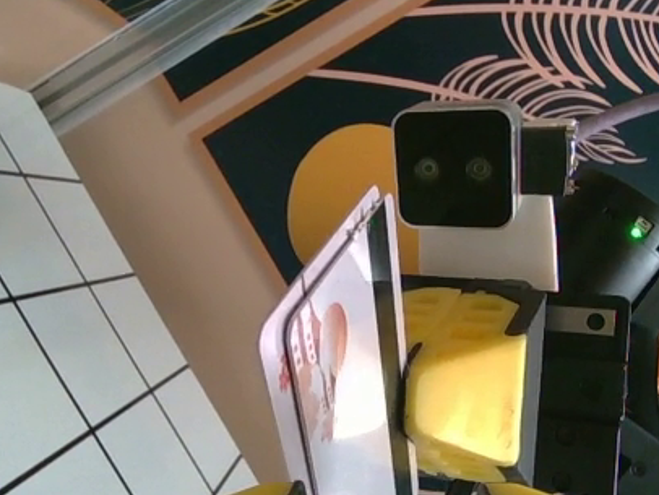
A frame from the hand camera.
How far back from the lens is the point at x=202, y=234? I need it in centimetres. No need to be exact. 68 centimetres from the camera.
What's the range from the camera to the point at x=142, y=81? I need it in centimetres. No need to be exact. 68 centimetres or so.
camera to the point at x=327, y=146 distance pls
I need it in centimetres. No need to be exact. I'd estimate 67 centimetres.
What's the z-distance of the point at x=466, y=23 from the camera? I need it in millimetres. I'd say 644 millimetres.
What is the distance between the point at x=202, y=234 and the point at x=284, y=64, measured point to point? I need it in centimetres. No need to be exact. The distance is about 19 centimetres.
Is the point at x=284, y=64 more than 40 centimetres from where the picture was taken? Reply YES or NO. YES.
